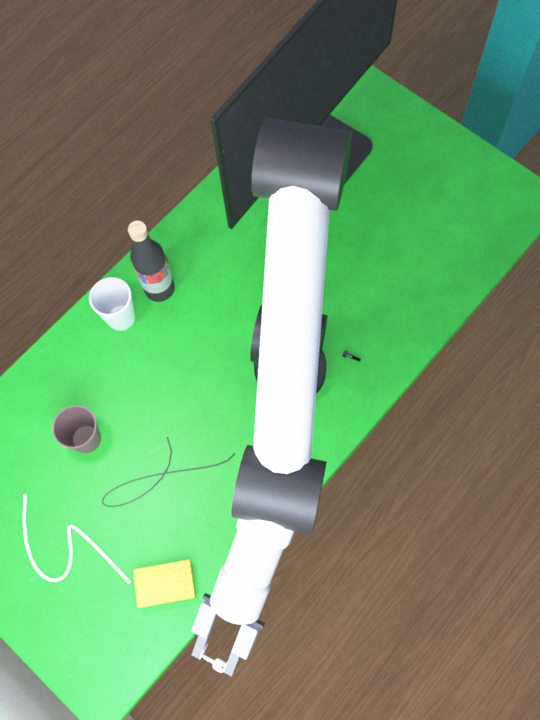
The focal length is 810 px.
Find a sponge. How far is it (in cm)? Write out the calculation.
Position in the image: (164, 583)
Opposite edges: (135, 589), (193, 578)
Apparent span = sqrt((193 - 135)^2 + (589 - 578)^2) = 59 px
True span ≈ 9.7 cm
Distance = focal length * true span / apparent span = 810 * 9.7 / 59 = 133.2 cm
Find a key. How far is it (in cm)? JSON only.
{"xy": [216, 663], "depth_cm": 117.2}
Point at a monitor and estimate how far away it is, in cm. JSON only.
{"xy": [300, 88], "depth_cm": 137.5}
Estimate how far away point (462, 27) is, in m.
2.641
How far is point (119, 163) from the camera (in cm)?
250.6
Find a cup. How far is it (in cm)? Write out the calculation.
Position in the image: (76, 429)
Opposite edges: (54, 419), (100, 436)
Apparent span = sqrt((100 - 54)^2 + (436 - 419)^2) = 49 px
True span ≈ 8.4 cm
Distance = focal length * true span / apparent span = 810 * 8.4 / 49 = 138.9 cm
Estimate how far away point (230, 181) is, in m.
1.356
